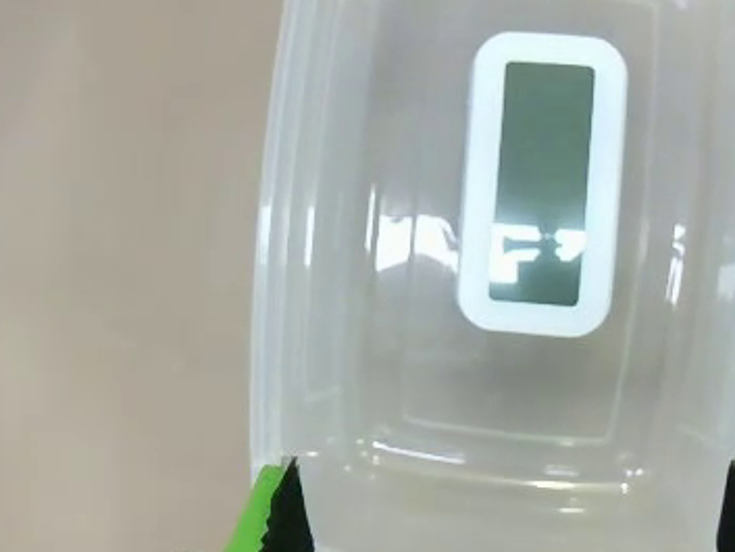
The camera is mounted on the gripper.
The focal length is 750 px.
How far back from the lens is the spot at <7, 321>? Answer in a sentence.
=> The picture puts the spot at <7, 321> at a depth of 448 mm.
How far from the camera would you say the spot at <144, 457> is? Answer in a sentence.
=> Relative to the camera, the spot at <144, 457> sits at a depth of 436 mm.
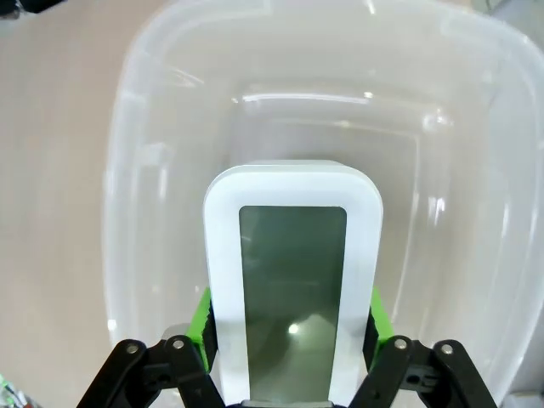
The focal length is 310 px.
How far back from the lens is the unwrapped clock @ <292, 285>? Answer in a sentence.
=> The picture puts the unwrapped clock @ <292, 285> at a depth of 110 mm.
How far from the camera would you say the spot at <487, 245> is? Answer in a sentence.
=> Relative to the camera, the spot at <487, 245> sits at a depth of 195 mm.
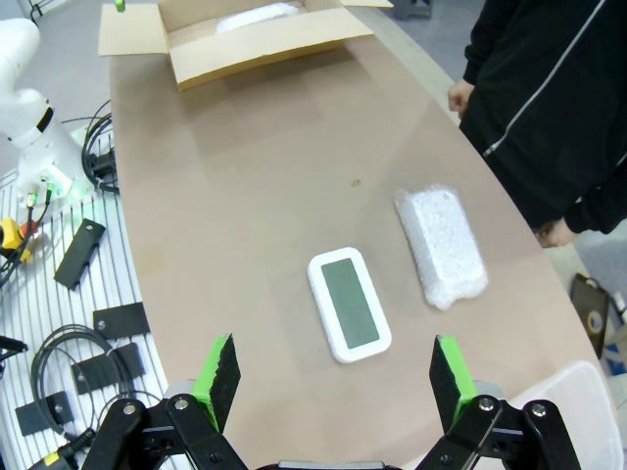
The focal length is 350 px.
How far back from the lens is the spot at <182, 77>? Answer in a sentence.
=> The picture puts the spot at <182, 77> at a depth of 479 mm.
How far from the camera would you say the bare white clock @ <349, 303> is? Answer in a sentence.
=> Relative to the camera, the bare white clock @ <349, 303> sits at a depth of 419 mm.
